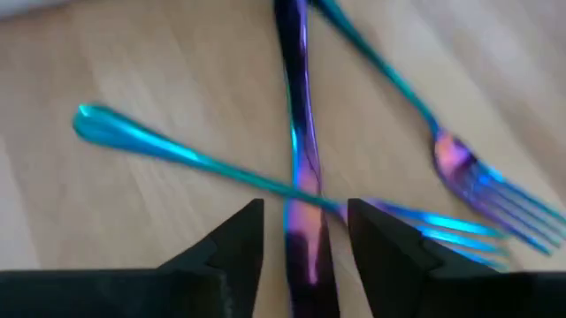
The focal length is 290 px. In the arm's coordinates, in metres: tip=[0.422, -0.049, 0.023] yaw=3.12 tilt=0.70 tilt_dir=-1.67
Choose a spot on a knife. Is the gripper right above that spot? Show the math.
Knife: at (300, 116)
Spot straight below the gripper: (305, 220)
Error right in the picture ≈ -0.002 m
Error up in the picture ≈ 0.052 m
Picture right, in the arm's axes = (cos(yaw), sin(yaw)) = (cos(3.12), sin(3.12)) = (-1.000, 0.022)
Picture up, in the arm's axes = (-sin(yaw), cos(yaw)) = (-0.022, -1.000)
Move = error right × picture right + error up × picture up = -0.002 × (-1.000, 0.022) + 0.052 × (-0.022, -1.000) = (0.001, -0.052) m
Target = tip + move = (0.422, -0.049) + (0.001, -0.052) = (0.423, -0.101) m
Length of the move = √(0.001² + (-0.052)²) = 0.052 m
Lined up (within 0.02 m)? 0.052 ≥ 0.02, so no
